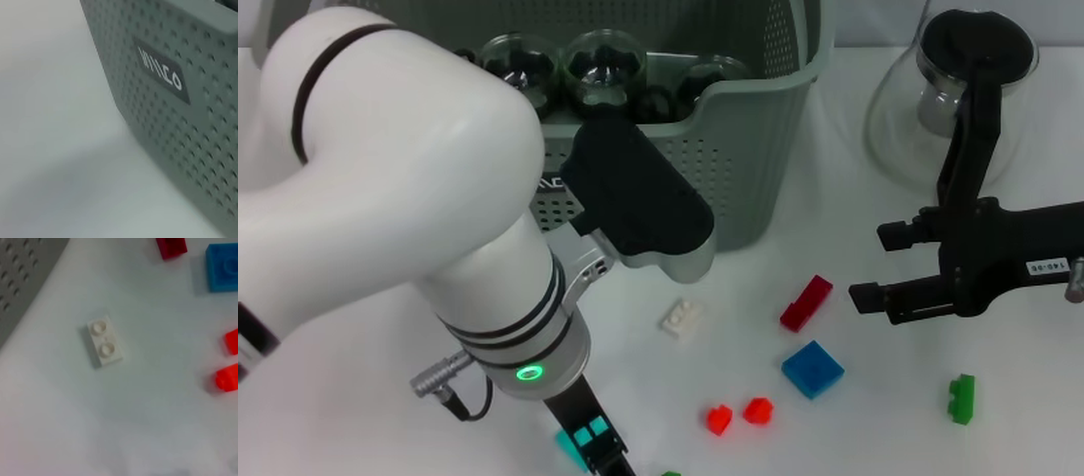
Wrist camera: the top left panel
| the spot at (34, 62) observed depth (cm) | 62 |
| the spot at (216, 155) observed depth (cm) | 34 |
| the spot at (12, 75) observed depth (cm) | 61 |
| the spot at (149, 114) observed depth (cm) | 42 |
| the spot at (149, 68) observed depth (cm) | 37 |
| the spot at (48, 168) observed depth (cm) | 49 |
